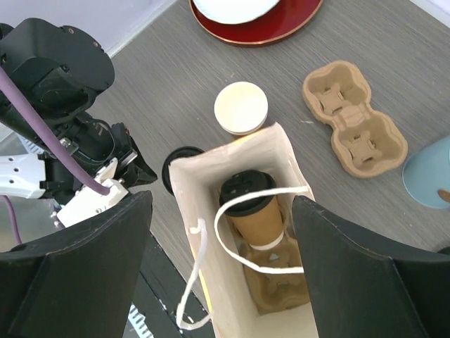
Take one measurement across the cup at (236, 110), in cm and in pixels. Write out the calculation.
Physical size ≈ 8.8 cm
Edges: (217, 120), (265, 96)
Size in the image = √((265 − 217)² + (120 − 96)²) = 54 px
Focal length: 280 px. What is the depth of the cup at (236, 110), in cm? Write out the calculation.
Depth = focal length × physical size / size in the image = 280 × 8.8 / 54 = 45.6 cm
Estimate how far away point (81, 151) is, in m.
0.28
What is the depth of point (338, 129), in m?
0.47
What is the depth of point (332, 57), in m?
0.56
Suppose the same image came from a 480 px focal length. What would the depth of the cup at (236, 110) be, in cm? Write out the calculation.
Depth = focal length × physical size / size in the image = 480 × 8.8 / 54 = 78.2 cm
